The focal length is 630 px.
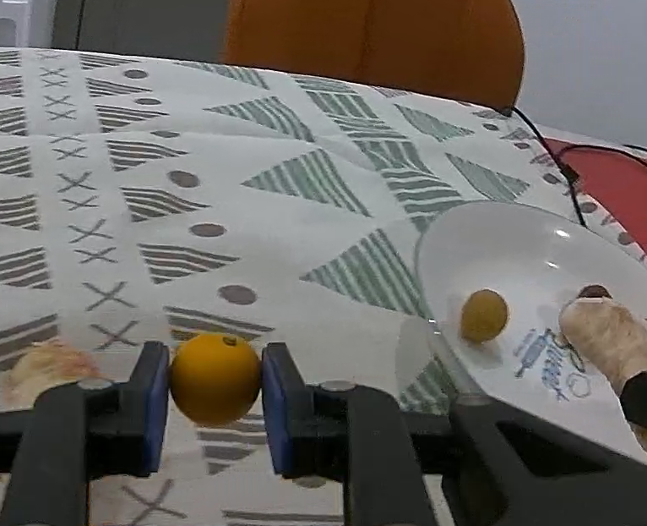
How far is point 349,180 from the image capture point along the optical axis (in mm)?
405

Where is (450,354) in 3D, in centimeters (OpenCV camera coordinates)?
(5.3, 3.8, 25.5)

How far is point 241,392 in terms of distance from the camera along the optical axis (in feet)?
0.435

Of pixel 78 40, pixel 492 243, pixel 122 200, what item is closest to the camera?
pixel 122 200

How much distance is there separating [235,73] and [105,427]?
0.430 metres

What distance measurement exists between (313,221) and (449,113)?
27.2cm

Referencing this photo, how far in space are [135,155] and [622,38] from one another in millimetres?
992

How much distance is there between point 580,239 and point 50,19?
1.518m

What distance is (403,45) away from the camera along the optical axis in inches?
32.79

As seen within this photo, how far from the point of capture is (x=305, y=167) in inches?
15.69

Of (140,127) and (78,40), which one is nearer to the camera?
(140,127)

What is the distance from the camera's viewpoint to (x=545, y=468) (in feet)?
0.287

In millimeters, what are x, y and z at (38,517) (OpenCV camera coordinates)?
(-31, 30, 62)

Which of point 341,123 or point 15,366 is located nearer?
point 15,366

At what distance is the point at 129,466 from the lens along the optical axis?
9.6 cm

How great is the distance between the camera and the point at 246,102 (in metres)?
0.450

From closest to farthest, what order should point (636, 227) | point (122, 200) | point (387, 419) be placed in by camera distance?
point (387, 419)
point (122, 200)
point (636, 227)

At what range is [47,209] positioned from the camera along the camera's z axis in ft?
0.959

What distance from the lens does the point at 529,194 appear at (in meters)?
0.485

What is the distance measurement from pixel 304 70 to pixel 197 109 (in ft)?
1.136

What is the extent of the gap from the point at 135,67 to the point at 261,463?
331mm

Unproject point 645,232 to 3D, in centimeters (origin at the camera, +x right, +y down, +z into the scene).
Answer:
(30.5, -2.2, 53.6)
